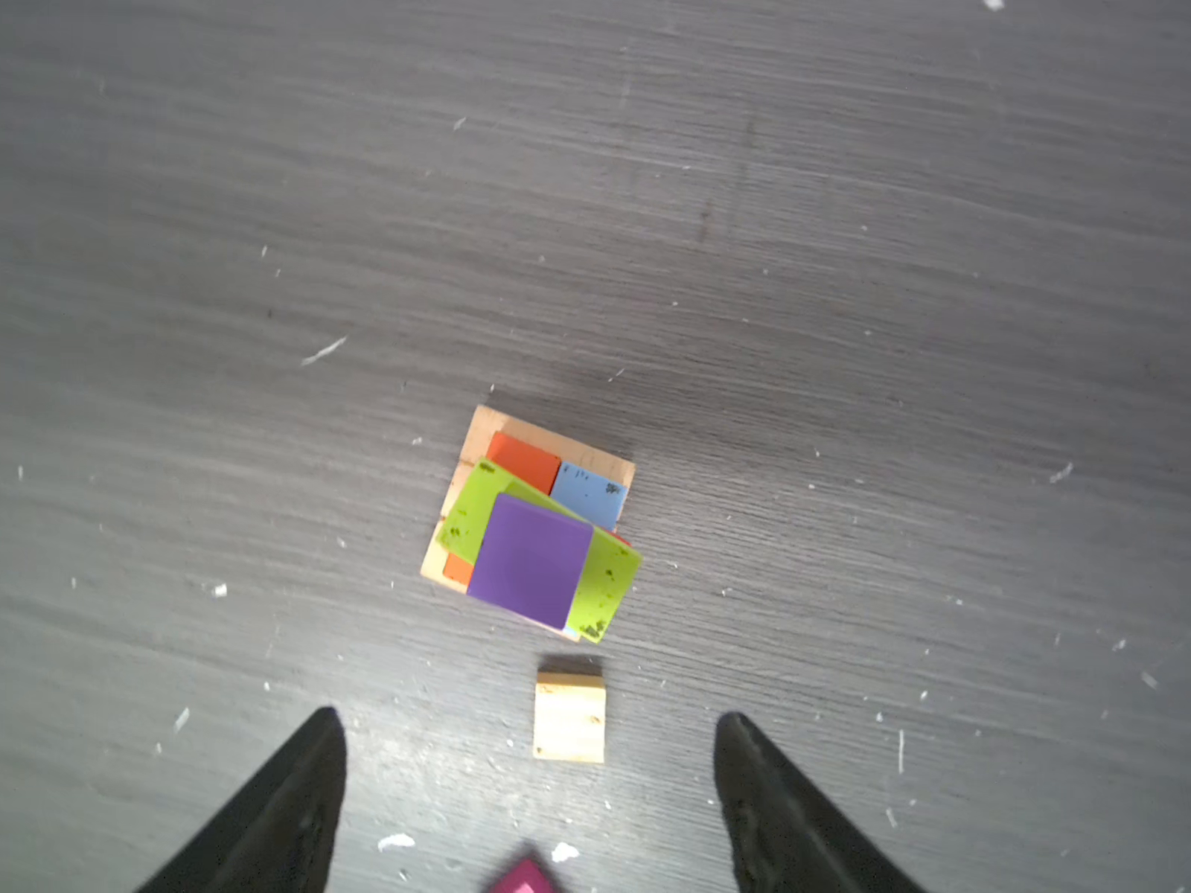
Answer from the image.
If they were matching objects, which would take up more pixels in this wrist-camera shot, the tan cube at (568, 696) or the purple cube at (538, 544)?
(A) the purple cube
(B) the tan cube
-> A
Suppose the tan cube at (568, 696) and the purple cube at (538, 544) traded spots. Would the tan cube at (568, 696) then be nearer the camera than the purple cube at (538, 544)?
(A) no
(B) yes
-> B
